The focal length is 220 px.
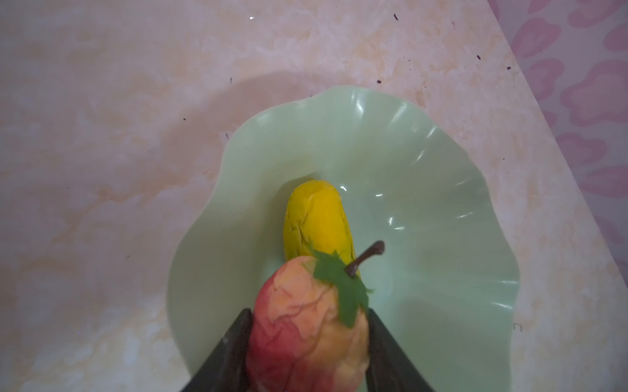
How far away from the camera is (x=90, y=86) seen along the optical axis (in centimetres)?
15.0

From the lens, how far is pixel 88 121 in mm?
146

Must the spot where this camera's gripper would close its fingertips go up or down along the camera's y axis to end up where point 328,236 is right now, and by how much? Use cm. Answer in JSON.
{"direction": "up", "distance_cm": 2.7}

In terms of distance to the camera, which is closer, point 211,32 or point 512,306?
point 512,306

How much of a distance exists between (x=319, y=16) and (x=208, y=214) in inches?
9.05

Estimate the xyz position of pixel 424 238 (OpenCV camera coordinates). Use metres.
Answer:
(0.104, 0.036, 0.194)

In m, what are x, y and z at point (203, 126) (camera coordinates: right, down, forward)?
(-0.080, -0.049, 0.170)

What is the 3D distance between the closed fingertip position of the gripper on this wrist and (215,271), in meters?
0.049

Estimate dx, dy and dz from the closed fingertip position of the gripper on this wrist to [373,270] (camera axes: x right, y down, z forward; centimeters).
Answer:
(5.8, 1.1, 9.8)

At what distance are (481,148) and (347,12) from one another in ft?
0.745

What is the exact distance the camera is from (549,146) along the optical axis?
0.336m

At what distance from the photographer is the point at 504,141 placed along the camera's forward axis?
300mm

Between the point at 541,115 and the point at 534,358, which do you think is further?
the point at 541,115

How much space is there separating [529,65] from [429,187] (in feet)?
1.336

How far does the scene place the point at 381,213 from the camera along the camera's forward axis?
202 mm

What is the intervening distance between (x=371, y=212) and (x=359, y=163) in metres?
0.046

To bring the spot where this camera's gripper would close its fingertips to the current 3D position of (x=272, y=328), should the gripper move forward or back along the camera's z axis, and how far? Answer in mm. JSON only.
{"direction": "back", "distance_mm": 19}

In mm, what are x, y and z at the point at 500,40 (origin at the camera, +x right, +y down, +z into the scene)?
(303, -227, 344)

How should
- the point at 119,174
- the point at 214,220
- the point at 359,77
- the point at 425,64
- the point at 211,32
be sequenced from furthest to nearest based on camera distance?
the point at 425,64 → the point at 359,77 → the point at 211,32 → the point at 119,174 → the point at 214,220

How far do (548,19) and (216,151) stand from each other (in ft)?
1.764

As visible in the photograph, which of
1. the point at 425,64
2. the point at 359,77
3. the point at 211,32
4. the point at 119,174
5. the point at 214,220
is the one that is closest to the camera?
the point at 214,220

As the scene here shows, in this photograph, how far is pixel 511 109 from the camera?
0.319 meters

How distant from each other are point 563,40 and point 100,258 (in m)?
0.627

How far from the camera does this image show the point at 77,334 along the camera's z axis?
126mm

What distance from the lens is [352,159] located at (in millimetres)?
177

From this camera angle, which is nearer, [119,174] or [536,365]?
[119,174]

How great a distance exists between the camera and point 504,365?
14.8 cm
